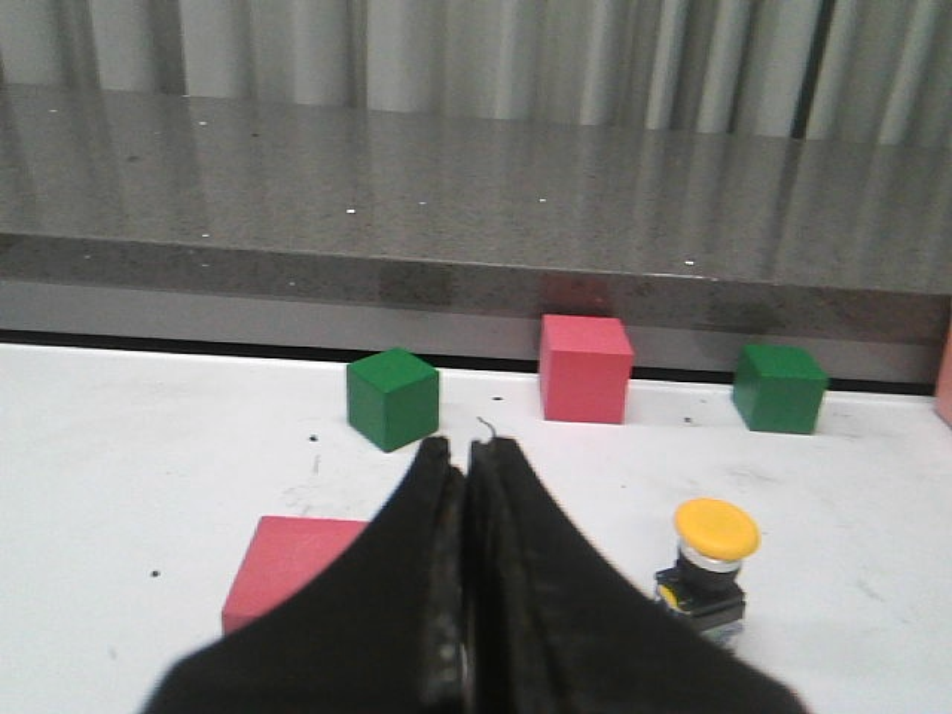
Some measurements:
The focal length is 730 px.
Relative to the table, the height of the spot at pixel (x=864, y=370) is 23mm.
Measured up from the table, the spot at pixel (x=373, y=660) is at 249mm.
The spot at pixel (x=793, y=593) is 0mm above the table.
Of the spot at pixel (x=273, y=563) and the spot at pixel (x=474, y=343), the spot at pixel (x=273, y=563) is higher.
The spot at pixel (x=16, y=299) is 36mm above the table.
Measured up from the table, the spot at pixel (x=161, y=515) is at 0mm.
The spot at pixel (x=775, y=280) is 92mm above the table.
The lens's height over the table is 298mm.
